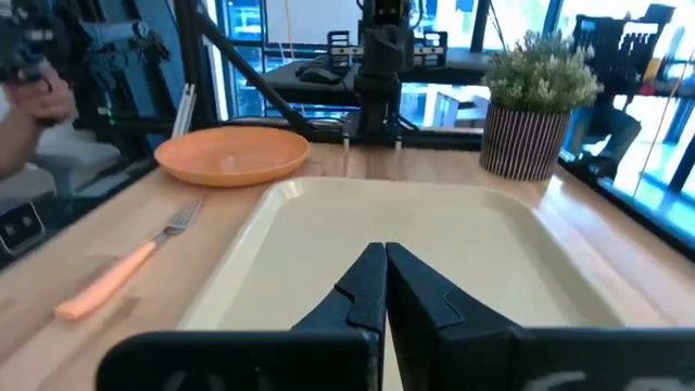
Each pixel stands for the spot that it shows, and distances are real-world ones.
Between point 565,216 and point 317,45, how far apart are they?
2884mm

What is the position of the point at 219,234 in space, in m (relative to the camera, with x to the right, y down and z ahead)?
(-0.156, 0.044, 0.411)

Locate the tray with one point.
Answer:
(392, 235)

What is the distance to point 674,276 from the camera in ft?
1.233

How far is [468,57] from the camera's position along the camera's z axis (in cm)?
118.2

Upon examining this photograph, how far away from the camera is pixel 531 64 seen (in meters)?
0.536

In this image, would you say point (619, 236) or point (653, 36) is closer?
point (619, 236)

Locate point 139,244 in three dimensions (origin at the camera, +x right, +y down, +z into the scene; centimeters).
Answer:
(-23.5, 5.3, 38.4)

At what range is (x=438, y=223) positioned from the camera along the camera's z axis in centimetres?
45.2

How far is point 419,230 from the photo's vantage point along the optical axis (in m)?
0.433

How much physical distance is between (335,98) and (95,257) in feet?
2.506

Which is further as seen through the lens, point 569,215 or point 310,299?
point 569,215

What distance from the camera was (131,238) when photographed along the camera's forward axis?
1.299 feet

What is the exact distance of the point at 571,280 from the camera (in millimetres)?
354

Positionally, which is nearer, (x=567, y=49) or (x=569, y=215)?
(x=569, y=215)

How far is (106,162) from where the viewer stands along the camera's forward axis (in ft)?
2.095

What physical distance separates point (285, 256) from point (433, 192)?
0.774ft

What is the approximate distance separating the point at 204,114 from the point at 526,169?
0.625 m
